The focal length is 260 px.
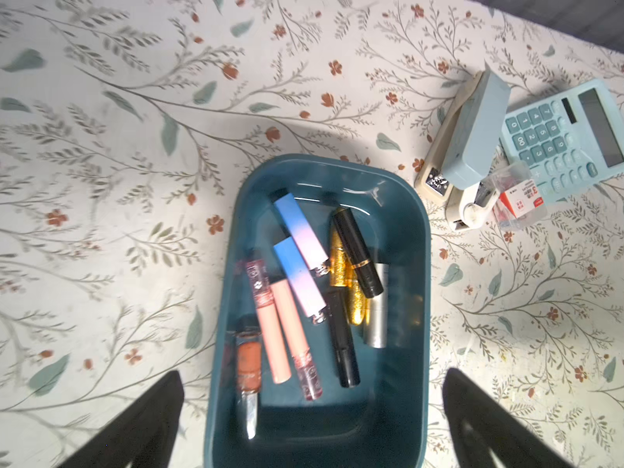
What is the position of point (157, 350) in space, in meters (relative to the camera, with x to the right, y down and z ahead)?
(-0.134, 0.094, 0.226)

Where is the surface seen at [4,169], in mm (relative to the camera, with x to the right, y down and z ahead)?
(-256, -50, 216)

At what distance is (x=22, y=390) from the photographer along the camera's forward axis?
20.2cm

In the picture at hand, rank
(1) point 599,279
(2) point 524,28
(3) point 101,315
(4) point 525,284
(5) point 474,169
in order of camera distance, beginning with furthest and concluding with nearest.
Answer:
(2) point 524,28, (1) point 599,279, (4) point 525,284, (5) point 474,169, (3) point 101,315

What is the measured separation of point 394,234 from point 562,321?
259 millimetres

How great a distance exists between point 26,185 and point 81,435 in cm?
19.7

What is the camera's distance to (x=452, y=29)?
0.347m

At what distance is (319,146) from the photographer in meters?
0.284

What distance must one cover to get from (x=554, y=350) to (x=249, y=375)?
1.196 feet

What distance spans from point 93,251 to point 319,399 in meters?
0.239

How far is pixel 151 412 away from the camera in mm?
76

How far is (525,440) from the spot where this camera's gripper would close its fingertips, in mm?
61

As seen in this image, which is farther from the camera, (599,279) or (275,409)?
(599,279)

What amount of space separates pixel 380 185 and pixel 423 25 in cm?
24.5

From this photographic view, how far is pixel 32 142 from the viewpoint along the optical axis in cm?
22.3

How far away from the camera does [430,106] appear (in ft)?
1.062

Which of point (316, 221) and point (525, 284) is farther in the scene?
point (525, 284)

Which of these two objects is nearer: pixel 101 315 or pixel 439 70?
pixel 101 315

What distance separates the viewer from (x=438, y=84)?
331mm

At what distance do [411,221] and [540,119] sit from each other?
0.253 metres

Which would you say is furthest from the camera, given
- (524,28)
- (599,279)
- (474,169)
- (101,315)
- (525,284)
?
(524,28)

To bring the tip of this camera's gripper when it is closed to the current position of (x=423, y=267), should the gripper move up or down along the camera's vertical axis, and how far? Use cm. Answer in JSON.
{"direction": "up", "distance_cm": 2.3}

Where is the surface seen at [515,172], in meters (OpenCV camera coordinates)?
(0.239, -0.068, 0.309)

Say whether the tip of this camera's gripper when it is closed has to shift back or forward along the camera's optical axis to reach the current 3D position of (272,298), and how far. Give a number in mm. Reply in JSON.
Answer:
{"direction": "forward", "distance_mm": 141}

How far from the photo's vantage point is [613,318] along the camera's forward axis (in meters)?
0.348

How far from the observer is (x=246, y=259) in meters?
0.238

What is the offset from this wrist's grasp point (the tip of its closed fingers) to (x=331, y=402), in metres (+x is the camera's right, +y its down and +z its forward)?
(0.020, 0.102, 0.158)
